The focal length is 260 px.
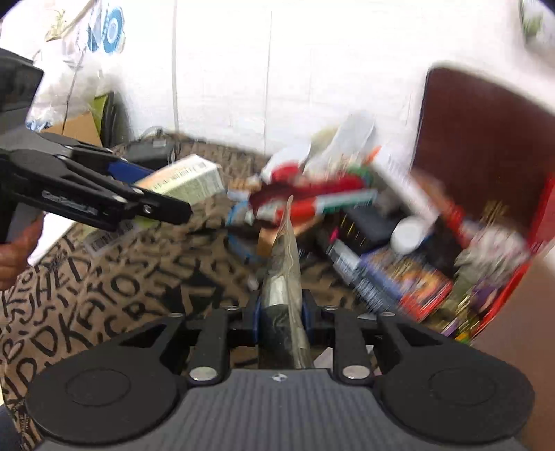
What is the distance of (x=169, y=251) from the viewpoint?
0.811 ft

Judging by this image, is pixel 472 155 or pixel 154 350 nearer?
pixel 154 350

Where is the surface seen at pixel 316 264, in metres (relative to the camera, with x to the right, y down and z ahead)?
(0.034, 0.025, 0.246)

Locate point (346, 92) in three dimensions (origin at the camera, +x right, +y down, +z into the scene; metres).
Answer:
(0.111, -0.248, 0.383)

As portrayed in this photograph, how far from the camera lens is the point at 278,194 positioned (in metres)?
0.224

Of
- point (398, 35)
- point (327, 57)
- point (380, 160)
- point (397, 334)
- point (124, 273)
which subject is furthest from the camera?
point (327, 57)

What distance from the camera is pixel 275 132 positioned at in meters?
0.495

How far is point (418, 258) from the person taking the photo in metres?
0.232

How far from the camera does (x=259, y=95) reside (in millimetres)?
471

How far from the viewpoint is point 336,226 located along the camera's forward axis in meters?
0.267

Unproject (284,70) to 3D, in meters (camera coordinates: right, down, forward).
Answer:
(0.006, -0.315, 0.417)

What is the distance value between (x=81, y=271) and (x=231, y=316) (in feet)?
0.751

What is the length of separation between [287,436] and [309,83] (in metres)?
0.488

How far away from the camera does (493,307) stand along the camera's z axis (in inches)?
6.22

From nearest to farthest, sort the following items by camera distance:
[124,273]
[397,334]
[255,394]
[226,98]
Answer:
1. [255,394]
2. [397,334]
3. [124,273]
4. [226,98]

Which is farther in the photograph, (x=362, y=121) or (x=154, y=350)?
(x=362, y=121)

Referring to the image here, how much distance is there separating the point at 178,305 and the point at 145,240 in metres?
0.106

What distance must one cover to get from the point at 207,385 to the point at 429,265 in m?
0.237

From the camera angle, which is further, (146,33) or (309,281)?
(146,33)

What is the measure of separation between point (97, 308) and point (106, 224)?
11.4cm

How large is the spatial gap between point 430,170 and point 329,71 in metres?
0.238

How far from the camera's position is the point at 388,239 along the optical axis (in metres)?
0.245

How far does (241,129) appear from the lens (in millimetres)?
534
